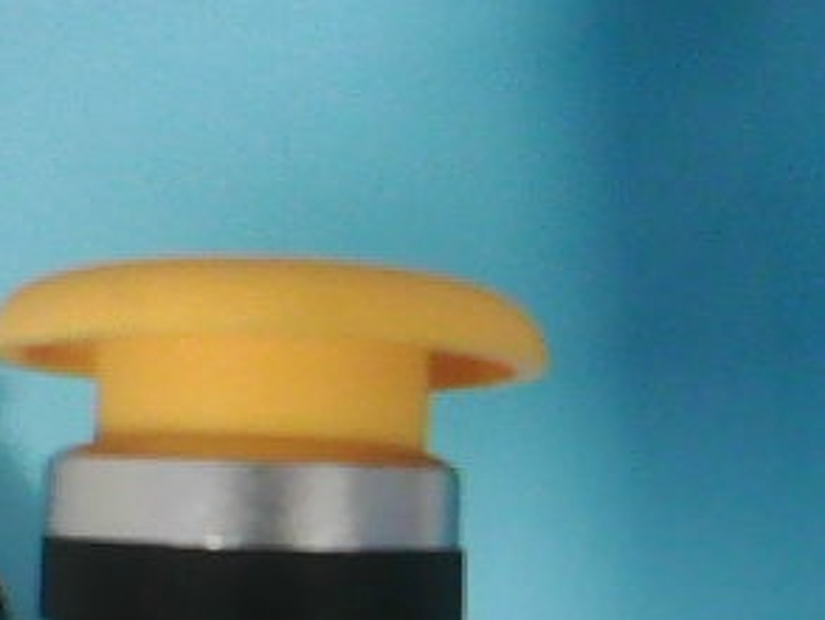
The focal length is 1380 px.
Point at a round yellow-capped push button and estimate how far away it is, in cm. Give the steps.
Pixel: (252, 359)
Edge pixels: (267, 260), (267, 457)
Size in pixels = 457 - 260 = 197 px
Physical size ≈ 1.3 cm
Distance = focal length × physical size / size in pixels = 1380 × 1.3 / 197 = 9.1 cm
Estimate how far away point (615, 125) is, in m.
0.270
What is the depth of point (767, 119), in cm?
26.9
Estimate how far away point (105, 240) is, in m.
0.271
